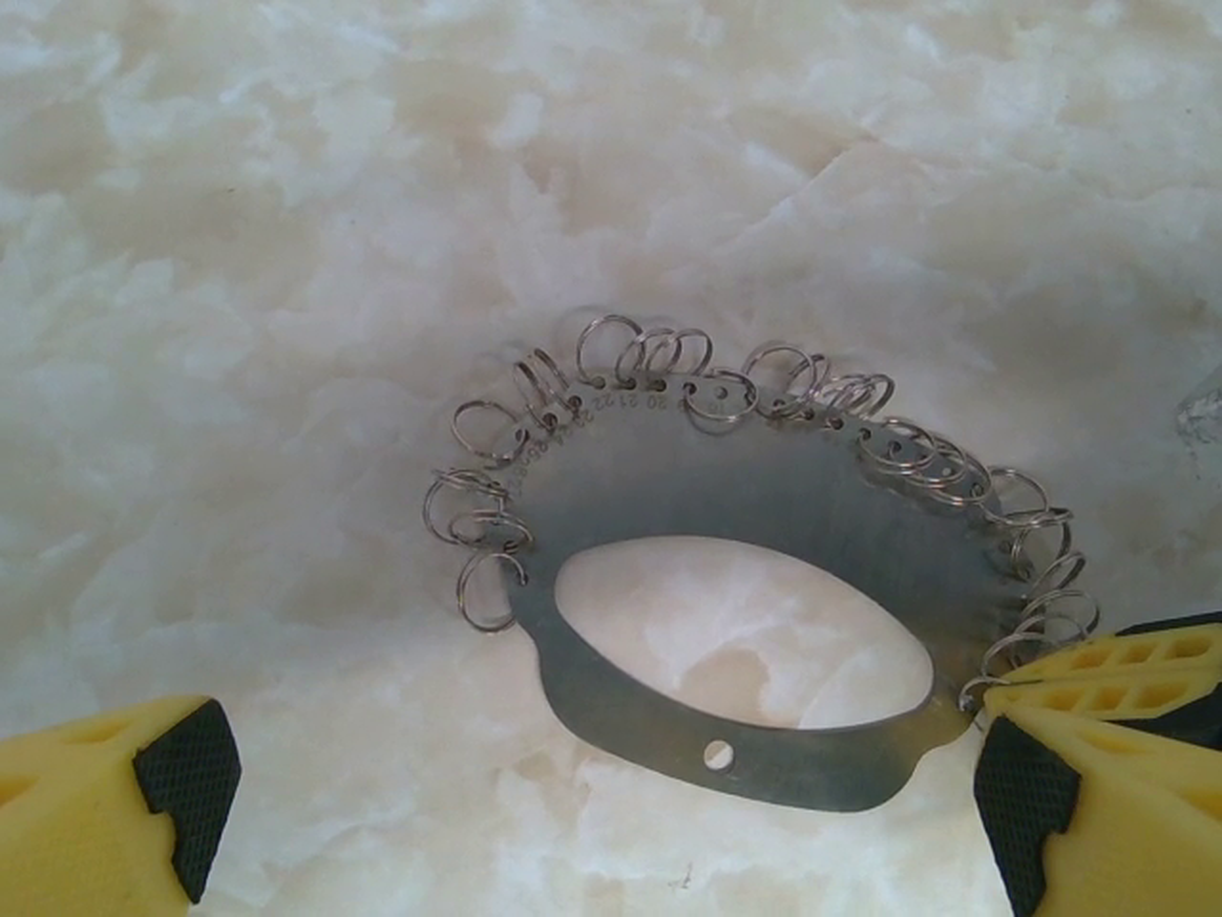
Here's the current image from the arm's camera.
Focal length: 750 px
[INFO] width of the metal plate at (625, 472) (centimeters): 14
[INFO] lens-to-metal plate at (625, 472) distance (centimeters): 23
